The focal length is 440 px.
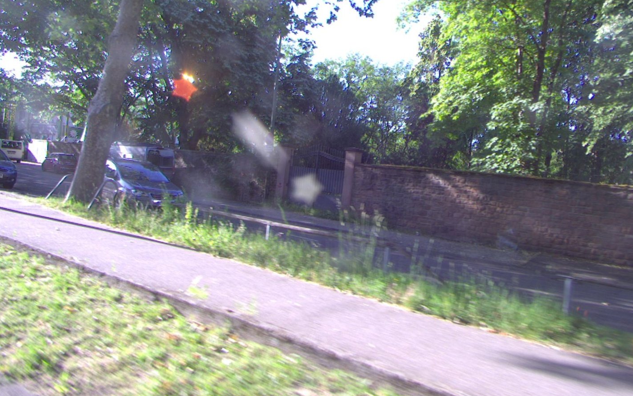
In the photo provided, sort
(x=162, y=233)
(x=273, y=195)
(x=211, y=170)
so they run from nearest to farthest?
(x=162, y=233), (x=273, y=195), (x=211, y=170)

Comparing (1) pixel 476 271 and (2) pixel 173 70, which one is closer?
(1) pixel 476 271

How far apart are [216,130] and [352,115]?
35.2ft

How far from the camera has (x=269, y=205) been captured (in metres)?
22.5

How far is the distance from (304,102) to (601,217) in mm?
20463

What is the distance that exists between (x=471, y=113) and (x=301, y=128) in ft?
46.4

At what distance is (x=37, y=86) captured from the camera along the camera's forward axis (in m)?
32.8

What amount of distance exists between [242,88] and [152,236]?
1034 inches

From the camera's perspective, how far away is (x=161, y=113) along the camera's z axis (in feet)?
110

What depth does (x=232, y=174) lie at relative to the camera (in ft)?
82.1

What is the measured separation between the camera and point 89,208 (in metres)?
11.0

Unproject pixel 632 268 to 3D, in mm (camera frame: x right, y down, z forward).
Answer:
(9983, 2163, 13085)

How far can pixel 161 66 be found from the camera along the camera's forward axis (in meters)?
36.8

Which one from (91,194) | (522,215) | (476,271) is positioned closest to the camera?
(476,271)

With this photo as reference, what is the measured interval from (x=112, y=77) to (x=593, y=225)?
14.8 metres

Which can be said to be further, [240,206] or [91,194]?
[240,206]

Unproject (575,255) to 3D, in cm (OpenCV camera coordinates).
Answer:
(875, 187, 1414)

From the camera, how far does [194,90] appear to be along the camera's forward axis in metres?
34.0

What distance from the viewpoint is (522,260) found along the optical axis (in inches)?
526

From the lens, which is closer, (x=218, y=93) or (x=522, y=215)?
(x=522, y=215)

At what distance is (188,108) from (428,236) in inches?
777

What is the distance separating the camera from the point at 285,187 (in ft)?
74.9

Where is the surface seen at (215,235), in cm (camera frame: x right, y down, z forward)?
(-180, 65, 819)
